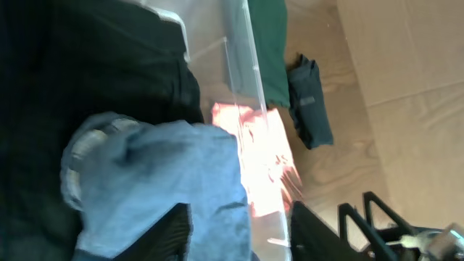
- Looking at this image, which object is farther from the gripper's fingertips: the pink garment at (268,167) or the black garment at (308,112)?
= black garment
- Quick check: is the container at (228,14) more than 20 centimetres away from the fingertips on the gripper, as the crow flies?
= Yes
